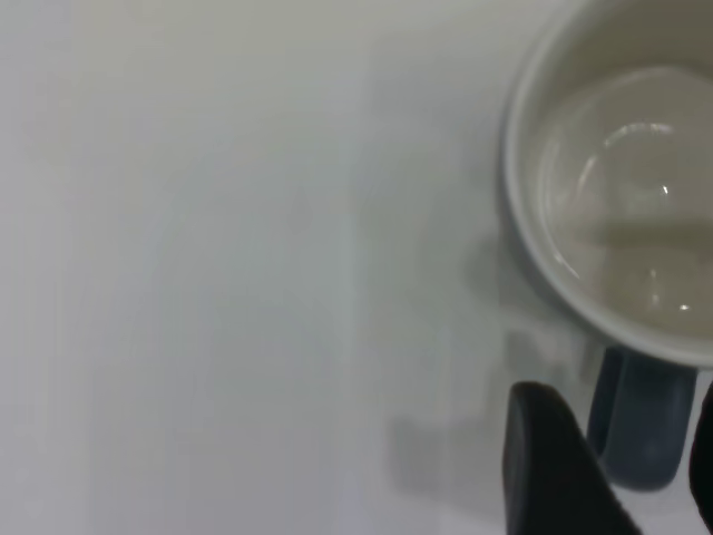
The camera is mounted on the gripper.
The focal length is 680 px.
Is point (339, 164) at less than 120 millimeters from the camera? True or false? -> false
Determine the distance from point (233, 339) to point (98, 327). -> 57 millimeters
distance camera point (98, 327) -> 272 millimeters
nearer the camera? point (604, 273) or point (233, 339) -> point (604, 273)
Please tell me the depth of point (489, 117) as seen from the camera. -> 234 millimeters
